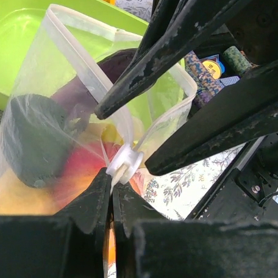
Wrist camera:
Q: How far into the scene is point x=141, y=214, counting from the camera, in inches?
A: Around 3.3 in
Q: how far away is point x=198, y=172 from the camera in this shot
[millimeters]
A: Around 473 mm
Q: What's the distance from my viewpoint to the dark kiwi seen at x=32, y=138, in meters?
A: Around 0.168 m
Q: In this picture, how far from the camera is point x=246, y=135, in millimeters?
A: Around 93 mm
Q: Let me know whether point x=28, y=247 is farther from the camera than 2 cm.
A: Yes
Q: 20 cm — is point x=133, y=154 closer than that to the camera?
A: Yes
